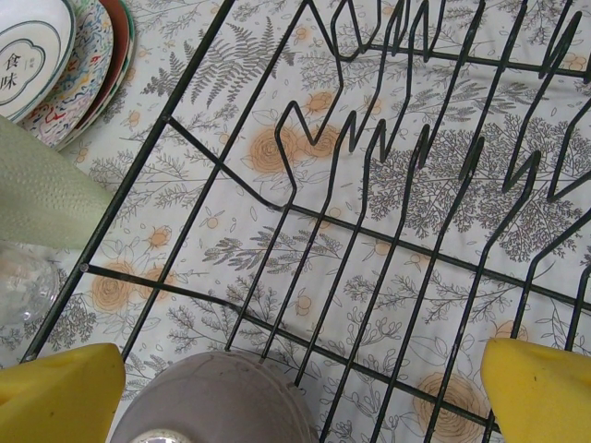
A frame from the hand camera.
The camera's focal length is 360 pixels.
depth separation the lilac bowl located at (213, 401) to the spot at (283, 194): 11.4cm.
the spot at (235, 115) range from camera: 32.1cm.
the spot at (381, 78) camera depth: 29.4cm.
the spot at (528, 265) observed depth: 22.6cm.
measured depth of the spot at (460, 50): 28.4cm.
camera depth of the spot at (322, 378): 23.3cm.
